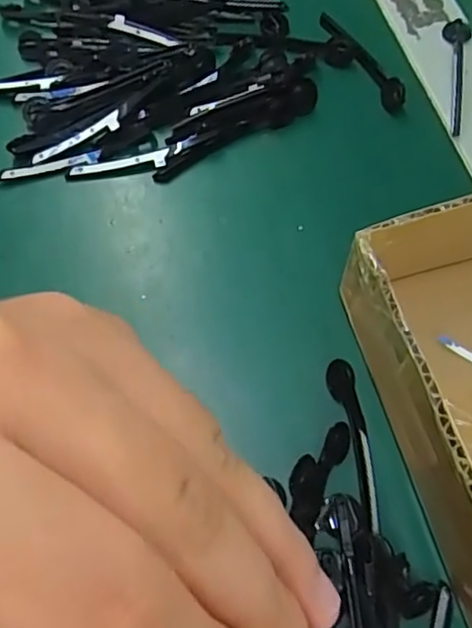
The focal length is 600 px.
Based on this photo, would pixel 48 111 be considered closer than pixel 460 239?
No

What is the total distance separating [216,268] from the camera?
26.4 cm

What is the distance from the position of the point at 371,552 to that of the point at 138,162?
191 millimetres

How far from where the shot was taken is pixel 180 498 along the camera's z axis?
0.102 m

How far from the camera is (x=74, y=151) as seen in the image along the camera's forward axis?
0.278 metres

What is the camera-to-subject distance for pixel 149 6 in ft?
0.999

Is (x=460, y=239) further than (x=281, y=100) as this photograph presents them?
No

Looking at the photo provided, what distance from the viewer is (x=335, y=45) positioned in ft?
0.964

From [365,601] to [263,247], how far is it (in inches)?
5.66

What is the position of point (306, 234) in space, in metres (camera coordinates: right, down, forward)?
(0.031, -0.036, 0.267)

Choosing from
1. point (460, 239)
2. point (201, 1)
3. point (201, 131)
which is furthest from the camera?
point (201, 1)

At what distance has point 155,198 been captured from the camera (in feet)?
0.900

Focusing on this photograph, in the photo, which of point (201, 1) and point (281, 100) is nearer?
point (281, 100)

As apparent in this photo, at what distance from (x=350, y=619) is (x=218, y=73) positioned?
24.5 centimetres

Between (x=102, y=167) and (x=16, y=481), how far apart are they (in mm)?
212

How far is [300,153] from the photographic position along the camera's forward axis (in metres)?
0.281

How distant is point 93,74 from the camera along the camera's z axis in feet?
0.958

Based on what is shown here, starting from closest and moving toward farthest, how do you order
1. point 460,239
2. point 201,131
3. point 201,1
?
point 460,239 → point 201,131 → point 201,1

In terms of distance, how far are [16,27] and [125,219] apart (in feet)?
0.440

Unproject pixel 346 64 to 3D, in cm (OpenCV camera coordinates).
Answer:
(5.6, -12.6, 29.8)

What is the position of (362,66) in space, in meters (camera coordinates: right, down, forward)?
(0.063, -0.124, 0.296)

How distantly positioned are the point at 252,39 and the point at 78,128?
0.329 ft

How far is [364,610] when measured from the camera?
20.4 cm
